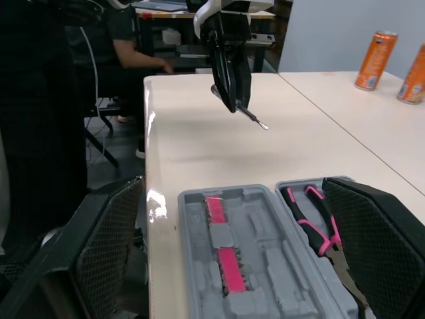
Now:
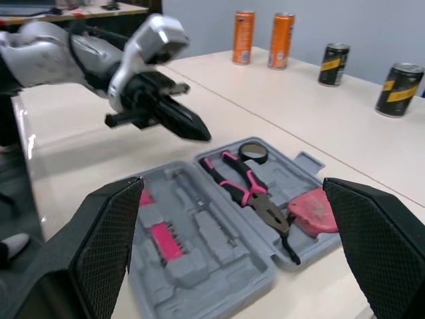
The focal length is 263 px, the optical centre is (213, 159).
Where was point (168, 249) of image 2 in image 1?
[231, 278]
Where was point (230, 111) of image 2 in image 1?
[335, 139]
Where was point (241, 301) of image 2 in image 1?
out of view
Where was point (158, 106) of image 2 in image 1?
moved
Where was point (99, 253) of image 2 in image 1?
on the gripper
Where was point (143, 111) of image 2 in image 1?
moved
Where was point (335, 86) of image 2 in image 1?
out of view
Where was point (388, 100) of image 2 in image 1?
out of view
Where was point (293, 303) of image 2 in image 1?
out of view
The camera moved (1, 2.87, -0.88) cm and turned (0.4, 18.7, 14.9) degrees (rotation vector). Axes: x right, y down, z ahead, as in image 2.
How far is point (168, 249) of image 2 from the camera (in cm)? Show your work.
Match in image 1: (231, 278)
Lens distortion: small
Without the rotation = (231, 278) rotated by (-0.4, -18.7, -14.9) degrees = (176, 284)
Parallax in y = 284 - 249 = 35 px
Pixels from centre = 284 - 159 = 125 px
Depth = (focal length * move down - pixels from centre * move ahead) / parallax = (263 * 2.87 - 125 * (-0.88)) / 35 = (754.81 - (-110)) / 35 = 864.81 / 35 = 24.7 cm
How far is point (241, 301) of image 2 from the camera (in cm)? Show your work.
Match in image 1: out of view, so can't triangulate
Estimated depth ≈ 21.1 cm
